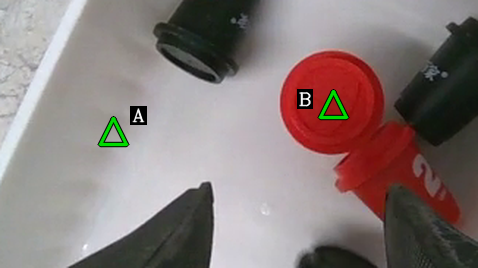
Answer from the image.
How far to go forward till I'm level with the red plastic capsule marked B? 5.3 centimetres
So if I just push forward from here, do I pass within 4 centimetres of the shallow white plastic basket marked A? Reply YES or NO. NO
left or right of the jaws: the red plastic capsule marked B right
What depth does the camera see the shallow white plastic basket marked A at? 23.9 centimetres
